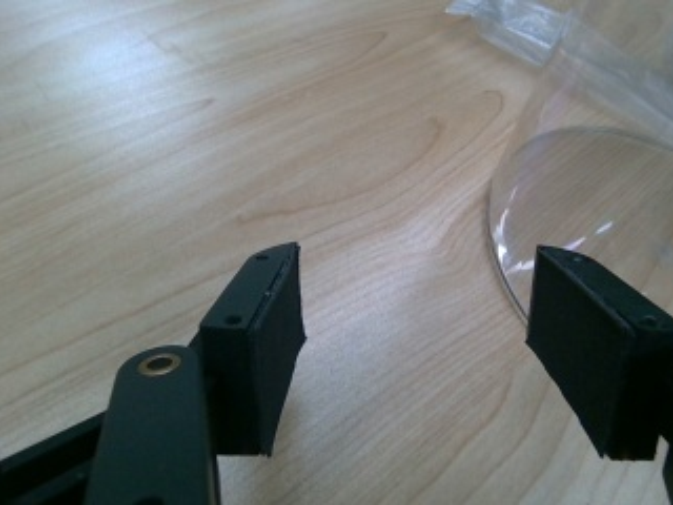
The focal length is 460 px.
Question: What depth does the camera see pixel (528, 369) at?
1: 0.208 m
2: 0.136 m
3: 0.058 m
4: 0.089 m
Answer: 2

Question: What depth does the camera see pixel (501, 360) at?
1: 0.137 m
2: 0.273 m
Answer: 1

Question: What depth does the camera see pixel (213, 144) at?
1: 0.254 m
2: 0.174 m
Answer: 2

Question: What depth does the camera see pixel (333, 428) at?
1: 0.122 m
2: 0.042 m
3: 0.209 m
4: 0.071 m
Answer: 1

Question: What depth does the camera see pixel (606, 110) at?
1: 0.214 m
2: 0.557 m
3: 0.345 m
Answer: 1

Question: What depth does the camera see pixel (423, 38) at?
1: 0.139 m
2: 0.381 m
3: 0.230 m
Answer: 3

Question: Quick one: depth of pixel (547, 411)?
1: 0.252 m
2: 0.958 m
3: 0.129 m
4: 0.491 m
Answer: 3

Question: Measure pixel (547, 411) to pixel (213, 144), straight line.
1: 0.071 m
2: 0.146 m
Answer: 2

